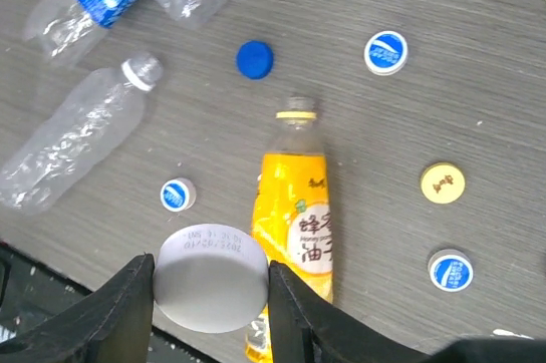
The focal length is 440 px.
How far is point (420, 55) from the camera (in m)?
0.321
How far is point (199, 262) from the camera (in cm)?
13.4
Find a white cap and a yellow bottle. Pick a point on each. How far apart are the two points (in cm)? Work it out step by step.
White cap: pixel (177, 191), depth ≈ 40.4 cm
Yellow bottle: pixel (292, 223), depth ≈ 32.8 cm
Offset in the image plane ≈ 9.9 cm
Depth offset = 40.4 − 32.8 = 7.6 cm
Total distance = √(offset in the image plane² + depth offset²) = √(9.9² + 7.6²) = 12.5 cm
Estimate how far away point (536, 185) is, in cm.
30.9
